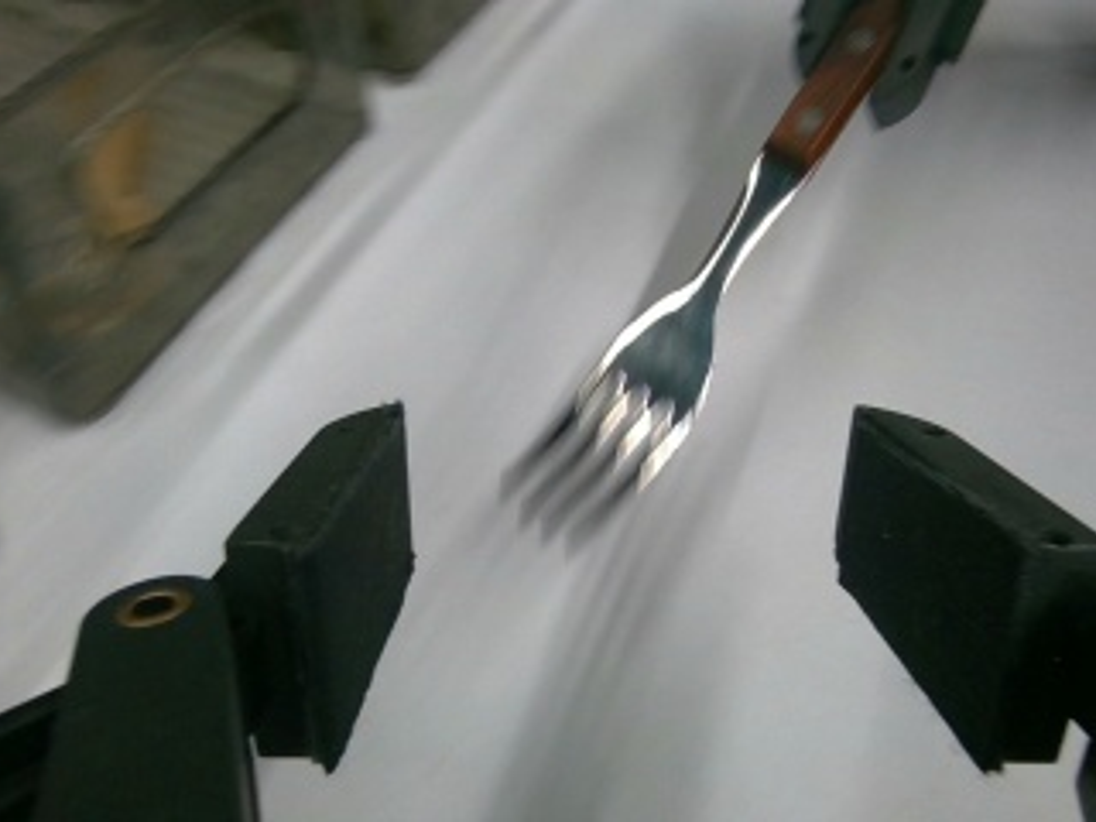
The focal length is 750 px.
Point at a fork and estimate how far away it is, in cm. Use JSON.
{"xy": [625, 422], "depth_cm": 19.7}
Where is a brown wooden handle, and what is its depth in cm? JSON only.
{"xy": [830, 94], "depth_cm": 18.6}
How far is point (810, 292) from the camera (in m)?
0.232
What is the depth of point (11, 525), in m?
0.177
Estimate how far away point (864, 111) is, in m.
0.287
